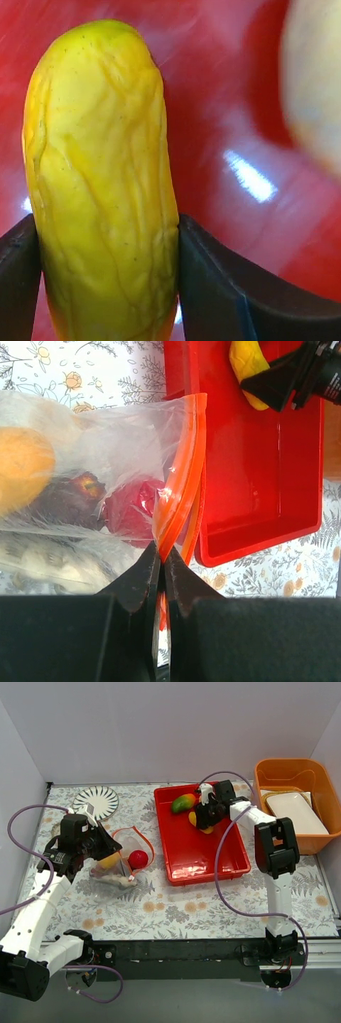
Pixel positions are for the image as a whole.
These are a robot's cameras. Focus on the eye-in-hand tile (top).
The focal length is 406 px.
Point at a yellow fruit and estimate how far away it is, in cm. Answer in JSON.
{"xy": [98, 177], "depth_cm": 11.0}
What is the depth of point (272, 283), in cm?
8.4
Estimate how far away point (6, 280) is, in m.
0.096
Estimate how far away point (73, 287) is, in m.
0.116
